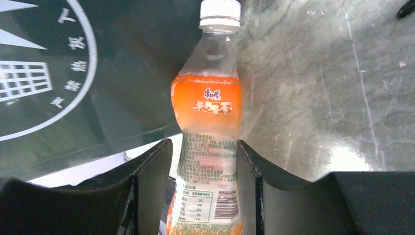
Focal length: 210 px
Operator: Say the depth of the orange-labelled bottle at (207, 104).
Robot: 13.2 cm.
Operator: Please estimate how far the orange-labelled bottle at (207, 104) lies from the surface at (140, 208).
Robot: 7.1 cm.
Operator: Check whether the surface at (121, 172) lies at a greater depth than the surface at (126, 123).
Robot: No.
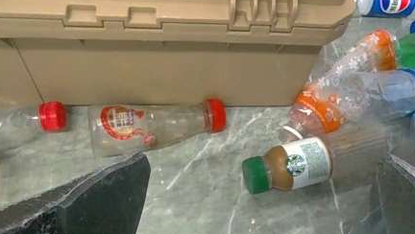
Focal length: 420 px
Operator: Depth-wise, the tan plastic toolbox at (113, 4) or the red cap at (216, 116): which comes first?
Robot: The tan plastic toolbox.
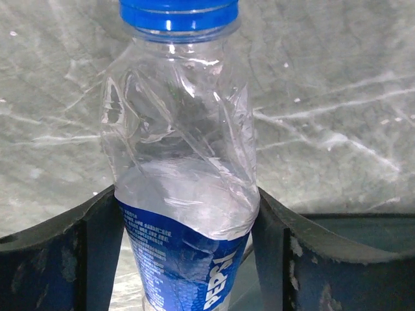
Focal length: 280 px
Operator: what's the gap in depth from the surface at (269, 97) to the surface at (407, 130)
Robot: 4.2 cm.
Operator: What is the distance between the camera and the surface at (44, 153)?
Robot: 13.7 cm.
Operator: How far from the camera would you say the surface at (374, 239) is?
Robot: 24.0 cm.
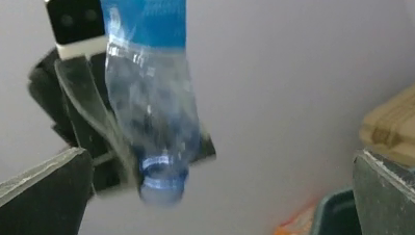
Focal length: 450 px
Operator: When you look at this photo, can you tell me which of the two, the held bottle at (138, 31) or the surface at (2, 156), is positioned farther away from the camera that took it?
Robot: The surface at (2, 156).
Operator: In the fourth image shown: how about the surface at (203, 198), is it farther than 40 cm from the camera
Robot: Yes.
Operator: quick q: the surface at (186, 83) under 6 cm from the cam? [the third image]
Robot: No.
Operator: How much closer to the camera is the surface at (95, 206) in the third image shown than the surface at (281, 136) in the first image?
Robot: 8.0 cm.
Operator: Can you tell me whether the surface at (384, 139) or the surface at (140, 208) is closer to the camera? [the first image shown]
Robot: The surface at (140, 208).
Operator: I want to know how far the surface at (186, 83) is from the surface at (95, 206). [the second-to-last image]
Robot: 5.7 cm.
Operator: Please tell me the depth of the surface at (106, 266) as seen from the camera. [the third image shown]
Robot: 11.3 cm.
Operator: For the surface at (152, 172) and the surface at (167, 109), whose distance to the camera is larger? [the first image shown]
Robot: The surface at (167, 109).
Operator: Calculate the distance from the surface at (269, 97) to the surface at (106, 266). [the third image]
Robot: 10.8 cm.
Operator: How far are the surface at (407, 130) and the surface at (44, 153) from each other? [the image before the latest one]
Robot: 21.5 cm.
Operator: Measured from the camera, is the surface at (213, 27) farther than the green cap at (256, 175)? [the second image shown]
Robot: No.
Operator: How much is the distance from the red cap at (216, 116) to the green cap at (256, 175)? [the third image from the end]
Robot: 9.1 cm.
